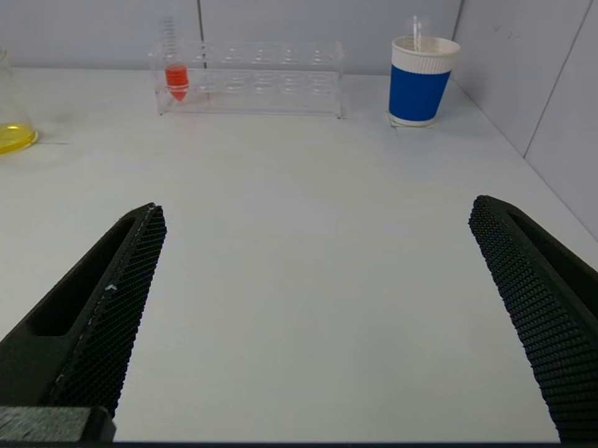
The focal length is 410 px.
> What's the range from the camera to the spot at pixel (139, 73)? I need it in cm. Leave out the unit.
64.0
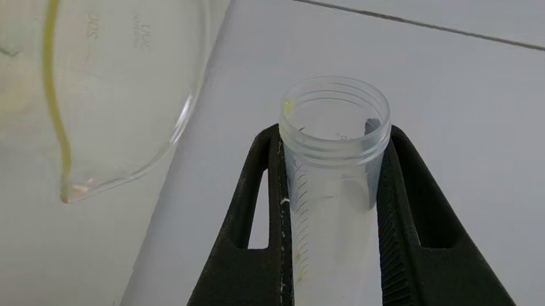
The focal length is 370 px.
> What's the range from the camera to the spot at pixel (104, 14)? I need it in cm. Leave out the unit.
24.2
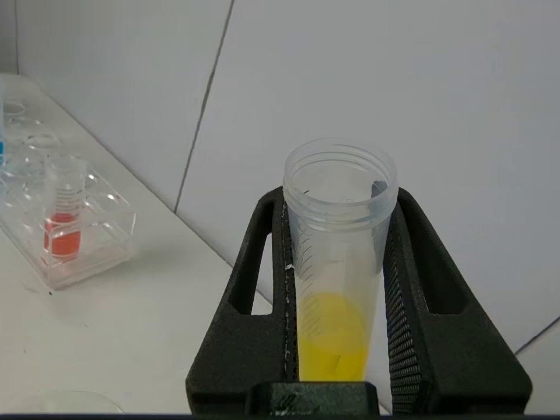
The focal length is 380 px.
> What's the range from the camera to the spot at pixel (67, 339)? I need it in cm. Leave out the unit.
33.8
